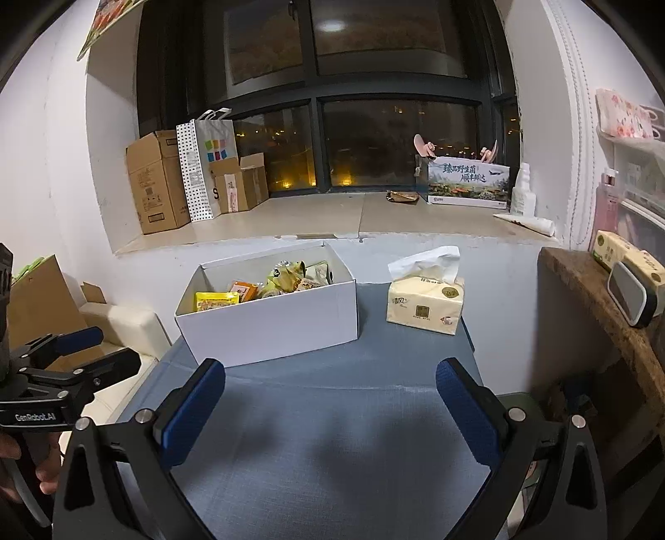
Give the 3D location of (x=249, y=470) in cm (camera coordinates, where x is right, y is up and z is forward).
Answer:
(-9.5, -22.1, 24.0)

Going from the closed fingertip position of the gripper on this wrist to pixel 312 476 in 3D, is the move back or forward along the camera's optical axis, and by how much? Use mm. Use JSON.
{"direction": "forward", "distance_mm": 106}

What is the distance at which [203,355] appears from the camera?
37.6 cm

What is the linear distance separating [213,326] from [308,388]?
16.9cm

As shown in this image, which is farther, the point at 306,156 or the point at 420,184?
the point at 306,156

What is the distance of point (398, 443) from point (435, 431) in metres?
0.05

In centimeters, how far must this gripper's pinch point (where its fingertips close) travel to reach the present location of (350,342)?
31.2

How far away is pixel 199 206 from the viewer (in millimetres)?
843

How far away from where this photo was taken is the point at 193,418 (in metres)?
0.08

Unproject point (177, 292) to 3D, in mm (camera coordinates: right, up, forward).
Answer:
(-490, -16, 730)

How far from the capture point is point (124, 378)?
11.9 cm

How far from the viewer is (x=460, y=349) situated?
15.19 inches

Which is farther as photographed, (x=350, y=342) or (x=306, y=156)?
(x=306, y=156)

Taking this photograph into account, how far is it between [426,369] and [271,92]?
111.1 cm

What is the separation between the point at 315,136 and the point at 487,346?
981mm

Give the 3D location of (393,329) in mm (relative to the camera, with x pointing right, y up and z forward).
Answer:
(120, -76, 451)

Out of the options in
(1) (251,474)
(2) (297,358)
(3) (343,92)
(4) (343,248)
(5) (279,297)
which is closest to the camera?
(1) (251,474)

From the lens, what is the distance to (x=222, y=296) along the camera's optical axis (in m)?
0.45

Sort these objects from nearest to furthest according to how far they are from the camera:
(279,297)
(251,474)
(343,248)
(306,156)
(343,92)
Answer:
(251,474) < (279,297) < (343,248) < (343,92) < (306,156)

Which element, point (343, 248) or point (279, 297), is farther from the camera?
point (343, 248)

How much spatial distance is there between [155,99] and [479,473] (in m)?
1.62

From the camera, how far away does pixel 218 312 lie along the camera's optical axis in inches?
13.62

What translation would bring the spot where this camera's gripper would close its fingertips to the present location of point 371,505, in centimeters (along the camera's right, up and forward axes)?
(4.5, -19.6, 6.7)

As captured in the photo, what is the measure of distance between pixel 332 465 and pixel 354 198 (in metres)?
0.82

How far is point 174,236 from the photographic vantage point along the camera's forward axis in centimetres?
73.6

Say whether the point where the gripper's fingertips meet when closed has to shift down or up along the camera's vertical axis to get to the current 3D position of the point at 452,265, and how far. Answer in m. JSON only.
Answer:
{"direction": "up", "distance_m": 0.074}

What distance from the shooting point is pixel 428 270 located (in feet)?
1.35
